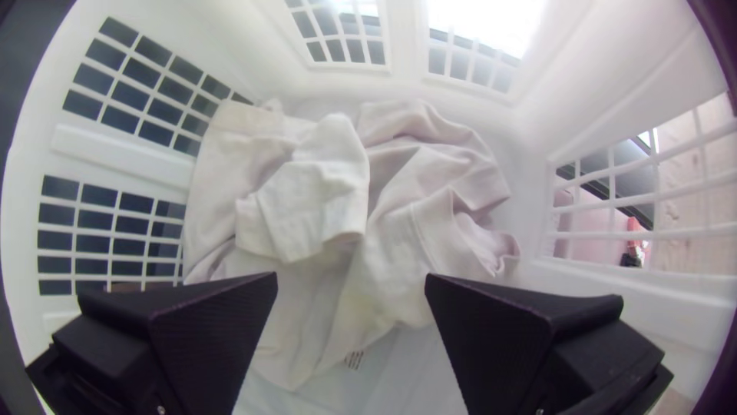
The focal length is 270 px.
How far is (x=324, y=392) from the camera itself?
0.674 ft

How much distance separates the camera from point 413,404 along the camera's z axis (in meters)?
0.189

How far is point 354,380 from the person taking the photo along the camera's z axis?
202 millimetres

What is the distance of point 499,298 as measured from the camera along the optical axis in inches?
2.37

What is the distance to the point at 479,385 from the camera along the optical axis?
0.064m

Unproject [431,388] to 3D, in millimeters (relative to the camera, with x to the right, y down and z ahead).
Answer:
(72, 155, 189)

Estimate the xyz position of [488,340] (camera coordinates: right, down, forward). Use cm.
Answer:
(4.0, 3.7, 6.3)

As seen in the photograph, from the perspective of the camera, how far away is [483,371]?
6.3 centimetres

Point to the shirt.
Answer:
(399, 214)

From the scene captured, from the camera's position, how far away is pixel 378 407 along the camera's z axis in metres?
0.194

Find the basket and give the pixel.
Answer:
[115,156]

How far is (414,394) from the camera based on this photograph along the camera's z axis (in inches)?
7.50

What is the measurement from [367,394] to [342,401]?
0.025 m
